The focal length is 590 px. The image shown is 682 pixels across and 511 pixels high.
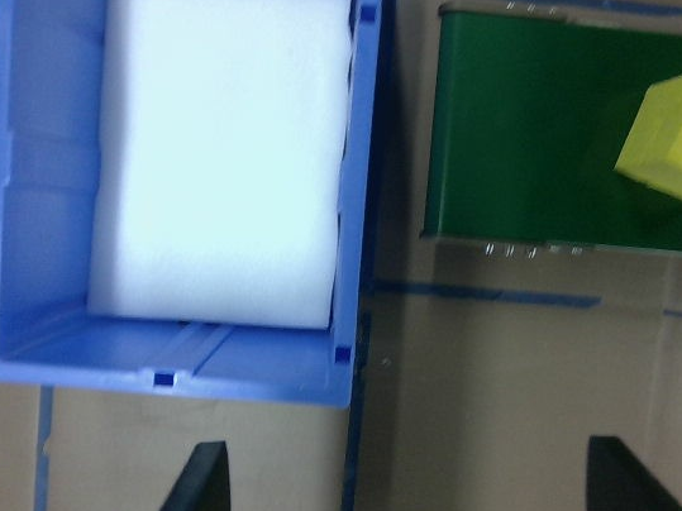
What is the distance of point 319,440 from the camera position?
0.47m

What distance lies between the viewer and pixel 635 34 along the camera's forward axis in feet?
1.22

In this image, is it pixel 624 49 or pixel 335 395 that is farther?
pixel 624 49

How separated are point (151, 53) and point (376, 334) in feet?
0.86

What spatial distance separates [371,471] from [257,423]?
9.8 cm

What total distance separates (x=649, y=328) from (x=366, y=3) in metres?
0.33

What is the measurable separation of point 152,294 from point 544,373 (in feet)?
1.00

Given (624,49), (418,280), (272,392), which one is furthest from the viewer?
(418,280)

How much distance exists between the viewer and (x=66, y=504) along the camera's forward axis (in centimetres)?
47.4

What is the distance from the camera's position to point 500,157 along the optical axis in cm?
37.8

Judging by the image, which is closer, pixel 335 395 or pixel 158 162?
pixel 335 395

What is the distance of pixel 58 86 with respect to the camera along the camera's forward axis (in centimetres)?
36.0

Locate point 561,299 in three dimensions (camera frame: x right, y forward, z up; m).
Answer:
(0.172, 0.452, -0.034)

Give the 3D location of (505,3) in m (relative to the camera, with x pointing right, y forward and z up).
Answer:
(0.124, 0.435, 0.191)

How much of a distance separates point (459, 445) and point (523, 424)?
53 mm

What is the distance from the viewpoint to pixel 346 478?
468 millimetres

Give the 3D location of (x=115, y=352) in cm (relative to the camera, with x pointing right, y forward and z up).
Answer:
(-13.4, 35.5, -5.8)

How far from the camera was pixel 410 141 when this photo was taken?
1.456 feet

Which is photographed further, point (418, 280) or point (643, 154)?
point (418, 280)

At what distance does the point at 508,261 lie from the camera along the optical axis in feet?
1.48

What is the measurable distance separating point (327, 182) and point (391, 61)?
0.11m

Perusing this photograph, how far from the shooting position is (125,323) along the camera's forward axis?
422 mm

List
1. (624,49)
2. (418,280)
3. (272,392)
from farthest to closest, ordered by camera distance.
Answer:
(418,280) → (624,49) → (272,392)
